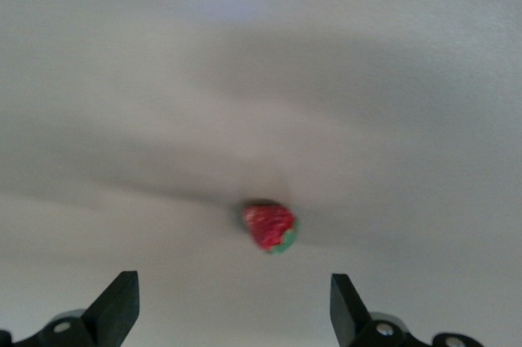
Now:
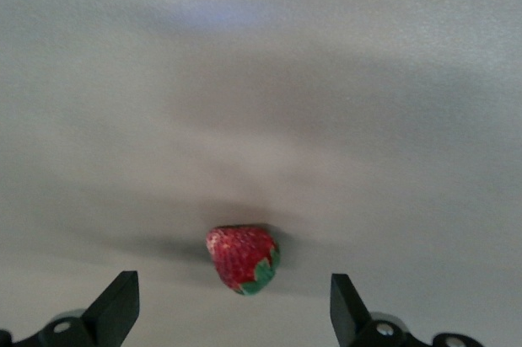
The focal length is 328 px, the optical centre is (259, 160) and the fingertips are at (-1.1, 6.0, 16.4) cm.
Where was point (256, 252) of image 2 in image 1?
[284, 224]
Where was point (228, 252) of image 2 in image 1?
[262, 223]
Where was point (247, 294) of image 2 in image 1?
[273, 253]
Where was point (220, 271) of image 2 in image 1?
[253, 236]
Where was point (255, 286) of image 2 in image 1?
[281, 248]
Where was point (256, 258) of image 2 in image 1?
[284, 228]
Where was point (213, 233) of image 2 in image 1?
[251, 209]
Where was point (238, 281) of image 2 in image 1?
[267, 244]
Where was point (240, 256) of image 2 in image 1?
[272, 227]
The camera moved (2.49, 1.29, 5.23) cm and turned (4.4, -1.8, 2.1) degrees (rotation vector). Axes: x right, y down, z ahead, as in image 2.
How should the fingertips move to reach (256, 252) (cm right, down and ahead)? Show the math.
Match in image 1: (284, 224)
Lens distortion: small
Without the rotation = (284, 224) rotated by (-4.4, 1.8, -2.1) degrees = (298, 250)
Parallax in x = 298 - 256 = 42 px
Pixels from centre = 298 - 259 = 39 px
Depth = (focal length * move right - pixels from centre * move ahead) / parallax = (328 * 2.49 - 39 * 5.23) / 42 = (816.72 - 203.97) / 42 = 612.75 / 42 = 14.6 cm
Right of the camera = (x - centre x) * depth / focal length = (256 - 259) * 14.6 / 328 = -0.1 cm
Down from the camera = (y - centre y) * depth / focal length = (252 - 160) * 14.6 / 328 = 4.1 cm
From the fingertips = (right, down, depth) - fingertips = (-0.1, 4.1, 14.6) - (-1.1, 6.0, 16.4) = (1.0, -1.9, -1.8) cm
Between the fingers? no
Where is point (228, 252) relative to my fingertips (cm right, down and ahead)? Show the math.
Match in image 1: (262, 223)
Lens distortion: small
Without the rotation = (262, 223) rotated by (-4.4, 1.8, -2.1) degrees = (275, 249)
Parallax in x = 275 - 228 = 47 px
Pixels from centre = 275 - 259 = 16 px
Depth = (focal length * move right - pixels from centre * move ahead) / parallax = (328 * 2.49 - 16 * 5.23) / 47 = (816.72 - 83.68) / 47 = 733.04 / 47 = 15.6 cm
Right of the camera = (x - centre x) * depth / focal length = (228 - 259) * 15.6 / 328 = -1.5 cm
Down from the camera = (y - centre y) * depth / focal length = (252 - 160) * 15.6 / 328 = 4.4 cm
From the fingertips = (right, down, depth) - fingertips = (-1.5, 4.4, 15.6) - (-1.1, 6.0, 16.4) = (-0.4, -1.6, -0.8) cm
Between the fingers? maybe
